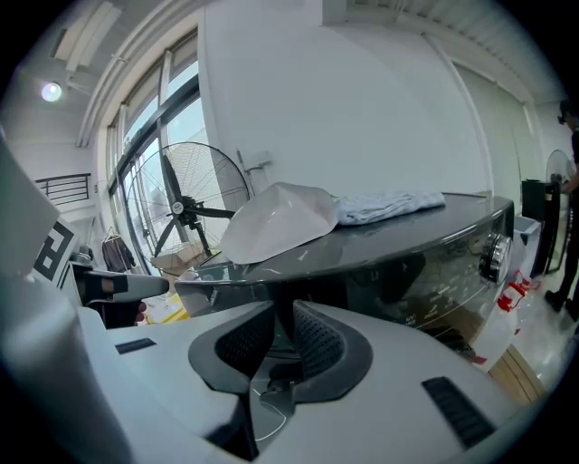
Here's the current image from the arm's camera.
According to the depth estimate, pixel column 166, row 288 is 14.2 centimeters from the camera.
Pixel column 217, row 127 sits 75.3 centimeters from the camera.
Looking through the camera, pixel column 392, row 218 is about 17.5 centimeters away.
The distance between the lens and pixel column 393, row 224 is 15.4 centimeters.
